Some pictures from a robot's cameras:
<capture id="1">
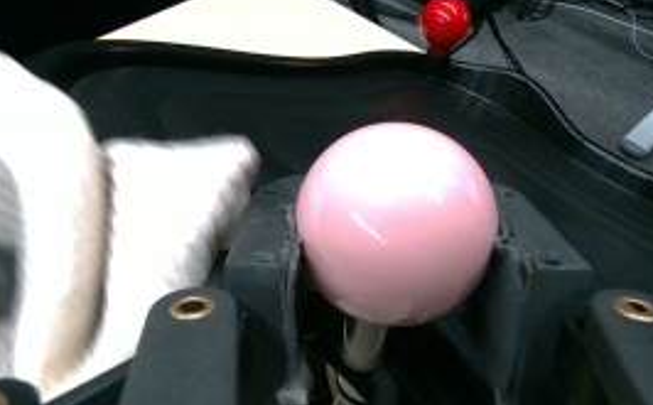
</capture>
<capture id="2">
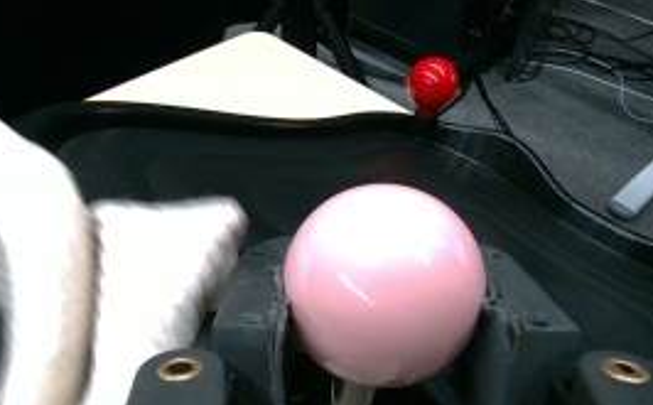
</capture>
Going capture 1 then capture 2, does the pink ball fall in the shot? yes
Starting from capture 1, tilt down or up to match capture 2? up
